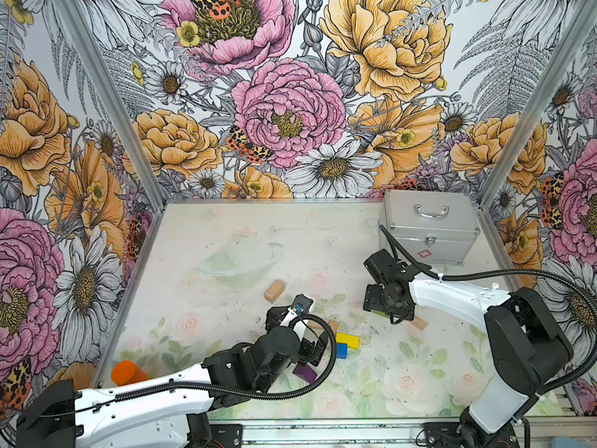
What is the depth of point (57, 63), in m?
0.769
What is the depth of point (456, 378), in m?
0.843
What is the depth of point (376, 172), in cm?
118.1
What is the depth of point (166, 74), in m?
0.922
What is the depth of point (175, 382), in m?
0.516
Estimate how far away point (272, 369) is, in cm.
57.7
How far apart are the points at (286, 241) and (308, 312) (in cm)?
49.0
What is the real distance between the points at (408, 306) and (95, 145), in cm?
91.3
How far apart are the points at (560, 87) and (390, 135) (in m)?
0.451
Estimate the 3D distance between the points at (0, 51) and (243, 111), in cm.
53.4
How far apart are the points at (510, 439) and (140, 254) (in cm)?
114.9
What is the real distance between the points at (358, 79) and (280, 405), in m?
0.865
